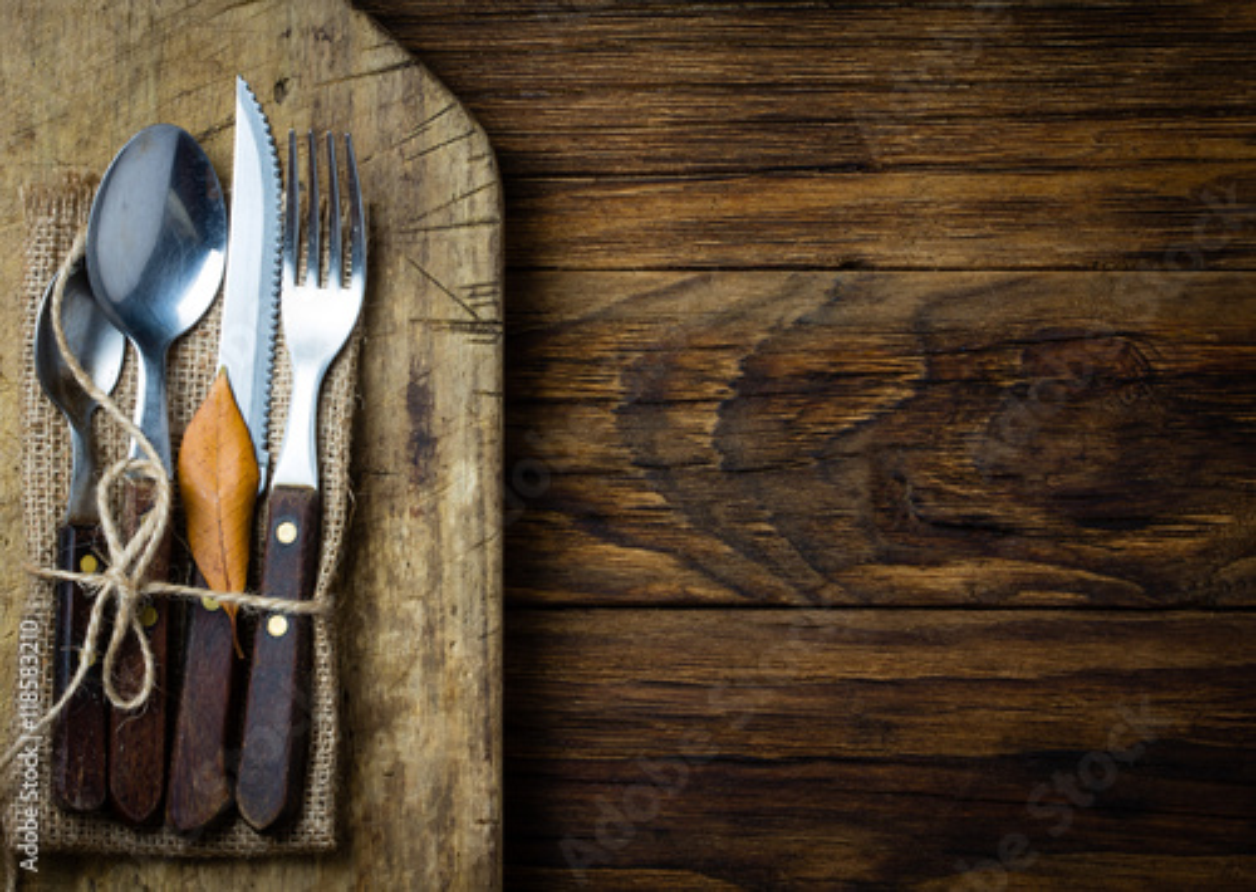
Please work out how wide the dark brown wooden handle @ 280,667 is. Use inches. 0.6 inches.
Not the length, the width: how wide is the fork tines, in inches? 0.9 inches.
Report the longest visible dimension of the fork. Use inches. 7.7 inches.
Width of the knife please. Use inches. 0.9 inches.
Give the true size of the fork tines along its longest axis. Use inches. 1.8 inches.
How far is the fork tines from me, looking through this camera, in inches? 15.3 inches.
How long would the spoon handle @ 129,672 be if I held it up to a ruler, in inches? 3.7 inches.
